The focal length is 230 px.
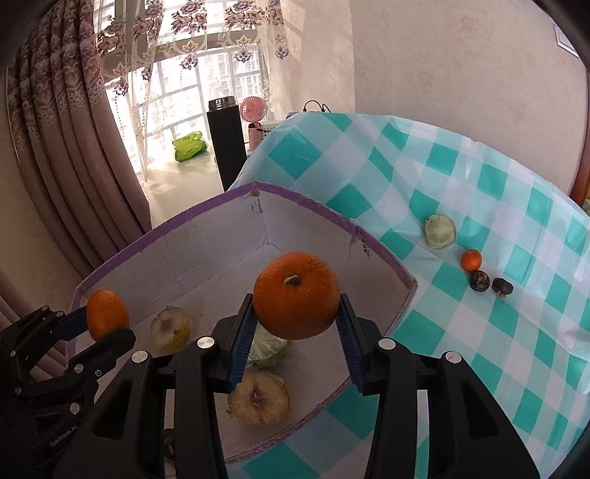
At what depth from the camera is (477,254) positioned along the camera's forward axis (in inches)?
10.87

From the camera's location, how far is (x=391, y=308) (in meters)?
0.204

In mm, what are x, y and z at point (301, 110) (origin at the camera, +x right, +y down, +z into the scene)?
(19, -596, 884)

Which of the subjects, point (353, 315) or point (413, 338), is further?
point (413, 338)

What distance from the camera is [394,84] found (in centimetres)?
68.2

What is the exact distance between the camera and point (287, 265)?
0.107 metres

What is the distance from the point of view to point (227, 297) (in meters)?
0.306

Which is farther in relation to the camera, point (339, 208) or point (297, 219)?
point (339, 208)

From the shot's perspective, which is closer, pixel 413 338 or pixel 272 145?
pixel 413 338

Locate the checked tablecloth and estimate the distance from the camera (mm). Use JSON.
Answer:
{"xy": [479, 206], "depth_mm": 306}

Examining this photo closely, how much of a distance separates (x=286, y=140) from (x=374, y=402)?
350 millimetres

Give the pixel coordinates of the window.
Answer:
(207, 85)

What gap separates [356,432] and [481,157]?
0.471 metres

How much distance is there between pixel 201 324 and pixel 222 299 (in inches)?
1.87

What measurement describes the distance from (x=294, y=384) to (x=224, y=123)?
1.425 feet

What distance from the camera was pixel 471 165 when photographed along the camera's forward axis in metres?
0.313

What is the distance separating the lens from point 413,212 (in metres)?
0.369

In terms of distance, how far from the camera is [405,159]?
393 mm

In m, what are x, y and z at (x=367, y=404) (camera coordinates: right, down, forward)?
(0.074, 0.168, 0.187)
